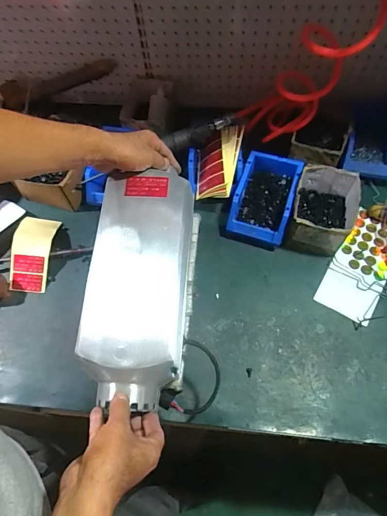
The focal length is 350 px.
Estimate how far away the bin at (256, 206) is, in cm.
74.7
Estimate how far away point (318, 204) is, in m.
0.665
